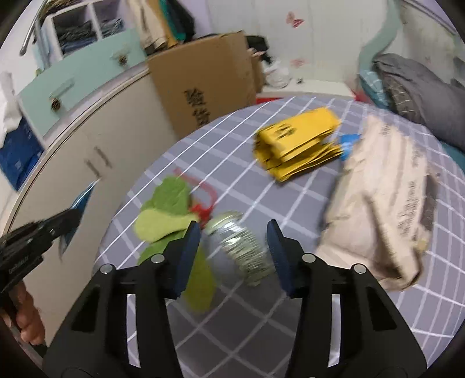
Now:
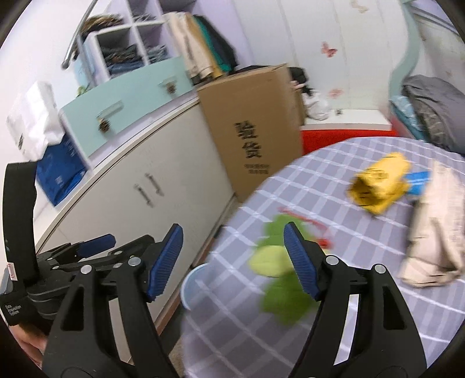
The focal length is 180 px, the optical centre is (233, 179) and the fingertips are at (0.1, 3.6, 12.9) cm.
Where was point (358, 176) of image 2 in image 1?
[259, 132]
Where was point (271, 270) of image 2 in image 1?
[147, 235]
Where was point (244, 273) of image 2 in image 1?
[131, 238]
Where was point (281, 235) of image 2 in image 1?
[160, 198]
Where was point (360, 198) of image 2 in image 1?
[266, 160]
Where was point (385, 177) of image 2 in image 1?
[290, 133]
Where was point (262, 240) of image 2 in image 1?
[146, 203]
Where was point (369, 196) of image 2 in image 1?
[272, 157]
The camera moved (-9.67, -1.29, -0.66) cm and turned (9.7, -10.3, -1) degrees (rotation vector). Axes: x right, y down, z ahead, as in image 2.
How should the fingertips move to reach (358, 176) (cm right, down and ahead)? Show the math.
Match in image 1: (259, 132)
Lens distortion: too large to triangulate
Depth by eye: about 18.2 cm
Right of the camera: about 15.5 cm
Down from the camera: about -0.3 cm
Offset = (right, down, depth) - fingertips = (15.5, -0.3, 18.2) - (0.1, 3.6, 12.9) = (15.4, -3.9, 5.3) cm
If I closed now, would that point be between the fingertips? no
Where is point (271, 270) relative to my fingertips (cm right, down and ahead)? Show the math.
Match in image 1: (147, 235)
Lens distortion: too large to triangulate
Depth by eye: about 16.5 cm
Right of the camera: about 4.0 cm
Down from the camera: about 9.4 cm
Offset = (right, down, depth) - fingertips = (4.0, 9.4, 16.5) - (0.1, 3.6, 12.9) = (3.9, 5.8, 3.6) cm
If I closed now, would that point be between the fingertips? no
